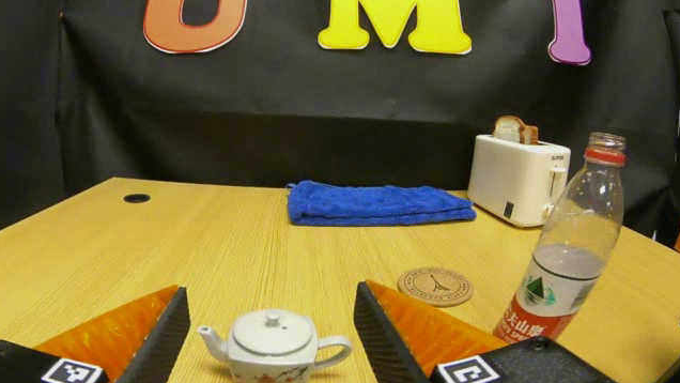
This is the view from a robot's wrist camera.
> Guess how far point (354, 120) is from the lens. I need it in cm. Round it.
The camera is 70 cm from point (354, 120).
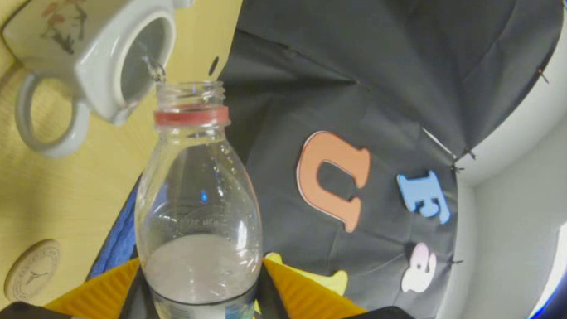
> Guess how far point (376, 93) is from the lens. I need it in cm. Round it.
The camera is 117 cm from point (376, 93).
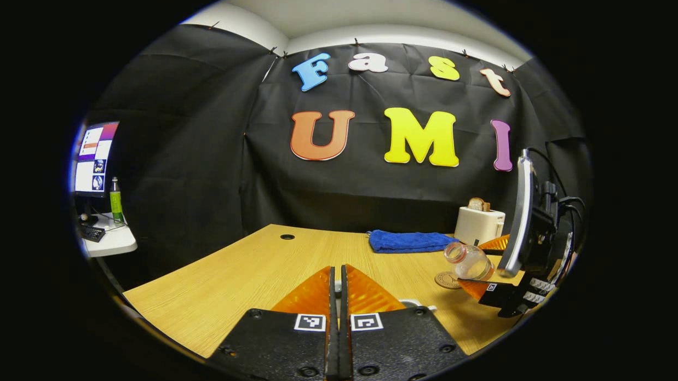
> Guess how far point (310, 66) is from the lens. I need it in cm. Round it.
The camera is 82 cm from point (310, 66).
